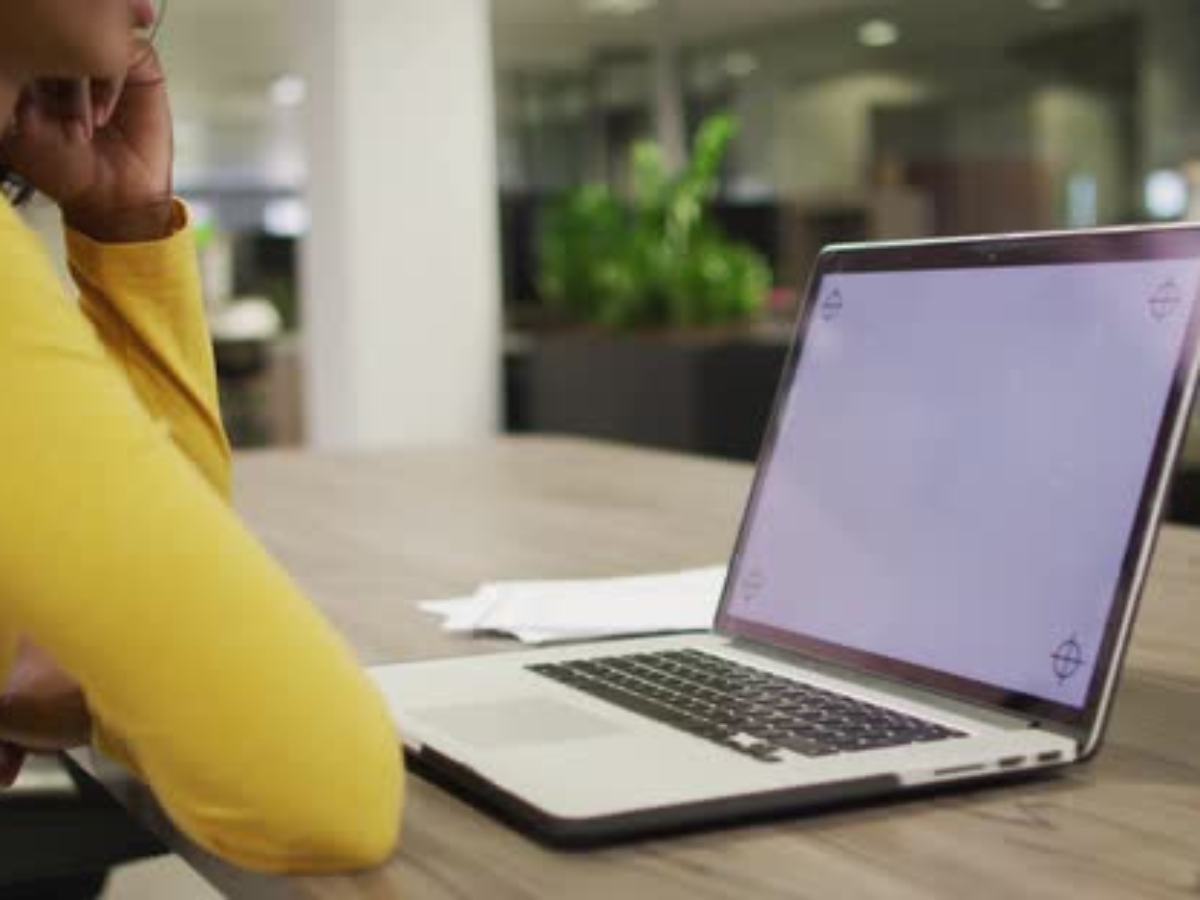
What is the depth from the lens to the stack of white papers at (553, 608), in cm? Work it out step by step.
Edge pixels: (417, 606), (724, 585)
Actual size across the view ≈ 18.7 cm
Apparent size = sqrt((724 - 417)^2 + (606 - 585)^2) = 308 px
Focal length ≈ 1860 px
Depth = focal length * actual size / apparent size = 1860 * 18.7 / 308 = 112.9 cm
